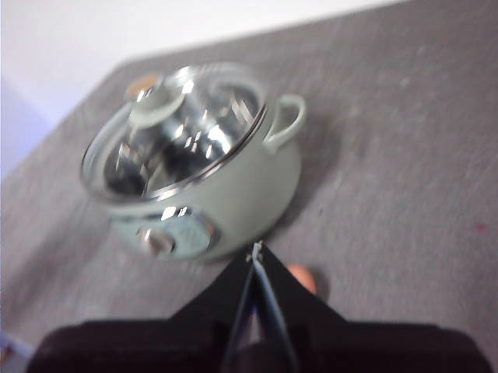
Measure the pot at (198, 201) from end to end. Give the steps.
Actual span ≈ 24.0 cm
Edges: (145, 252), (248, 67)
Apparent span = √((248 - 145)² + (252 - 67)²) = 212 px
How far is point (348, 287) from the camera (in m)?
0.347
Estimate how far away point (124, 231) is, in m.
0.369
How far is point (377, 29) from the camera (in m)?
0.644
